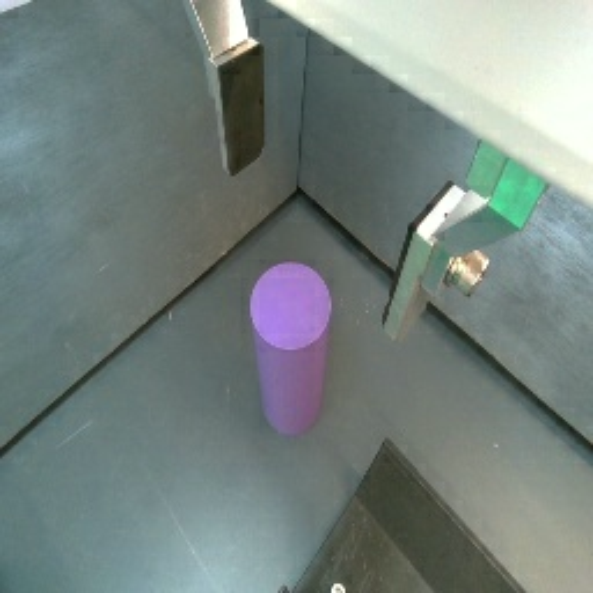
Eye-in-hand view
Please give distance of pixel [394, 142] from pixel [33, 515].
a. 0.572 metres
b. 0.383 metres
b
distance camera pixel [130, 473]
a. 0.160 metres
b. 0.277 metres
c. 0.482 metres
b
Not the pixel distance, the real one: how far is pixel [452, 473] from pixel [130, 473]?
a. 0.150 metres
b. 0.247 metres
b
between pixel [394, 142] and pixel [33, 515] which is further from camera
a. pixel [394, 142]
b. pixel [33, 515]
a
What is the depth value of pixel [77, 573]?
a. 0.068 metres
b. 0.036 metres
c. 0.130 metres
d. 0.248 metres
d
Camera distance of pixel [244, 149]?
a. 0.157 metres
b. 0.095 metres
a
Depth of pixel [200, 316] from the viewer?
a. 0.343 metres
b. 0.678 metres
a
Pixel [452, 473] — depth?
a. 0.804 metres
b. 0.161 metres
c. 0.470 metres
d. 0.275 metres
d
